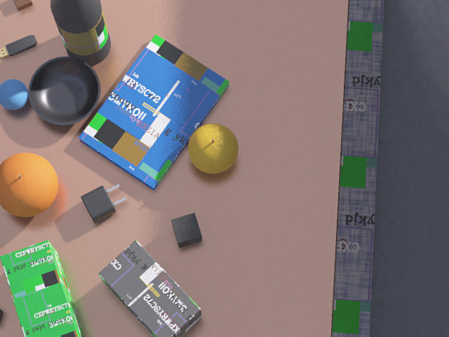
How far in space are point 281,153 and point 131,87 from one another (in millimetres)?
212

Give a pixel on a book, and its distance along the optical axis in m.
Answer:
[153,111], 1.490 m

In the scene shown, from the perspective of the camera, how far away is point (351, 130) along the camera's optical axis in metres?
2.130

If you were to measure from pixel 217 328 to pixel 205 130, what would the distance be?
0.246 metres

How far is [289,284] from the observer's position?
4.744 ft

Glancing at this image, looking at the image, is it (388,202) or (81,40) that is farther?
(388,202)

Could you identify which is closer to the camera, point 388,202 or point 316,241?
point 316,241

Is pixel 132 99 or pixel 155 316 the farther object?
pixel 132 99

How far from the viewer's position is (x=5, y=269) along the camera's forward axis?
1372 mm

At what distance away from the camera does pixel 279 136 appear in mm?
1496

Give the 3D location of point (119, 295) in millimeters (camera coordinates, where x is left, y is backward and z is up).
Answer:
(124, -1371, -151)

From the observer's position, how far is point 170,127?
148.4cm

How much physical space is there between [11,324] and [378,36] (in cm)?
102.6

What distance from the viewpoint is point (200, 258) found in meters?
1.455

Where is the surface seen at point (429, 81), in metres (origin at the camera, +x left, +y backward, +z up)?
(-0.274, -1.545, 0.117)

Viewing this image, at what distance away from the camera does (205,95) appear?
4.905ft

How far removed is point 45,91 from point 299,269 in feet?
1.318

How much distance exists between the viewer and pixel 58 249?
1.458 m

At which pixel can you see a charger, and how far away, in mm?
[100, 203], 1448 mm
